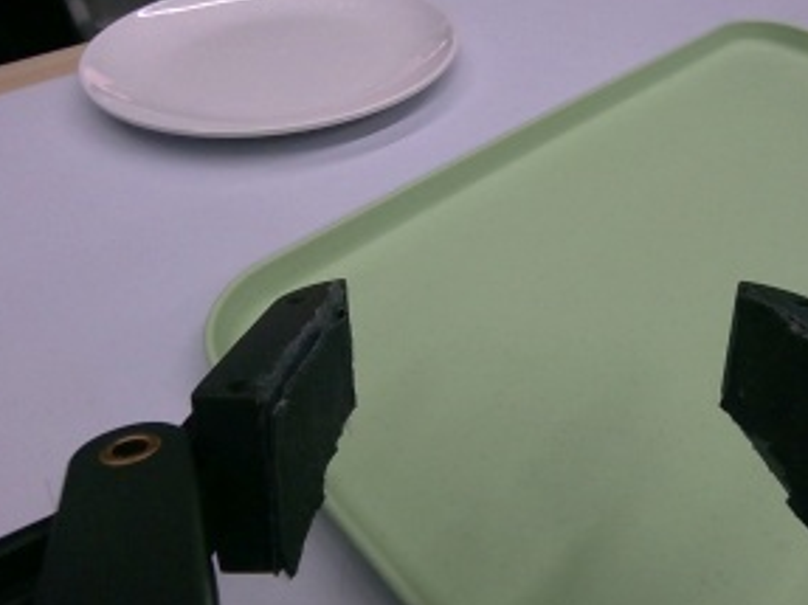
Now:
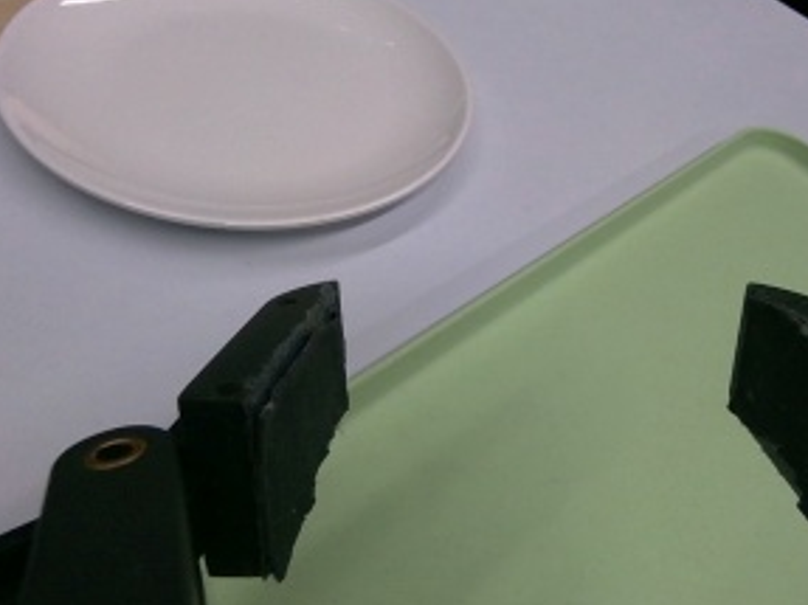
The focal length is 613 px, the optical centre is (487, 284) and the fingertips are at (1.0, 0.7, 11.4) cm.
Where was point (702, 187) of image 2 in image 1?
[687, 73]
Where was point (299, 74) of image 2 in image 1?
[314, 45]
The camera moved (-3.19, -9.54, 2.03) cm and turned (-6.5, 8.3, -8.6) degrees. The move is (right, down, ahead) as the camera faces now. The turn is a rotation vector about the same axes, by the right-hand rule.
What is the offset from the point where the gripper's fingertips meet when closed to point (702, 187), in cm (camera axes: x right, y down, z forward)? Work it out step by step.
Match in image 1: (687, 73)
Lens distortion: small
Corrected for the turn = (687, 73) rotated by (6.5, -8.3, 8.6) degrees = (633, 29)
Parallax in y = 29 - 187 = -158 px
Pixels from centre = 29 - 284 = -255 px
Depth = (focal length × move down - pixels from centre × move ahead) / parallax = (613 × (-9.54) - (-255) × 2.03) / (-158) = (-5848.02 - (-517.65)) / (-158) = -5330.37 / (-158) = 33.7 cm
Right of the camera = (x - centre x) × depth / focal length = (702 - 487) × 33.7 / 613 = 11.8 cm
Down from the camera = (y - centre y) × depth / focal length = (187 - 284) × 33.7 / 613 = -5.3 cm
From the fingertips = (right, down, depth) - fingertips = (11.8, -5.3, 33.7) - (1.0, 0.7, 11.4) = (10.8, -6.0, 22.3) cm
Between the fingers? no
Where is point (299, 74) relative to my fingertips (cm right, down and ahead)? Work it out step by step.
Match in image 1: (314, 45)
Lens distortion: small
Corrected for the turn = (314, 45) rotated by (6.5, -8.3, 8.6) degrees = (249, -88)
Parallax in y = -88 - 74 = -162 px
Pixels from centre = -88 - 284 = -372 px
Depth = (focal length × move down - pixels from centre × move ahead) / parallax = (613 × (-9.54) - (-372) × 2.03) / (-162) = (-5848.02 - (-755.16)) / (-162) = -5092.86 / (-162) = 31.4 cm
Right of the camera = (x - centre x) × depth / focal length = (299 - 487) × 31.4 / 613 = -9.6 cm
Down from the camera = (y - centre y) × depth / focal length = (74 - 284) × 31.4 / 613 = -10.8 cm
From the fingertips = (right, down, depth) - fingertips = (-9.6, -10.8, 31.4) - (1.0, 0.7, 11.4) = (-10.6, -11.5, 20.0) cm
Between the fingers? no
